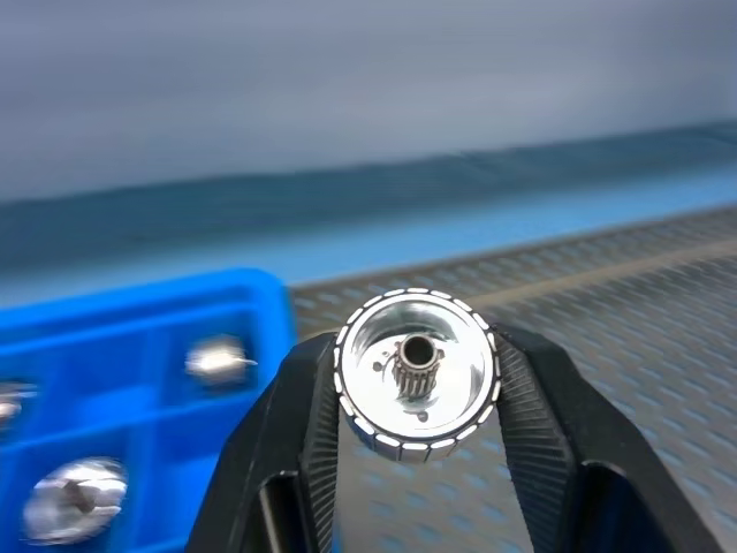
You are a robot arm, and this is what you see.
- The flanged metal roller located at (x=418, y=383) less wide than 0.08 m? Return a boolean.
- True
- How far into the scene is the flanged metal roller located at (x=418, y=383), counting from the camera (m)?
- Roughly 0.093 m.
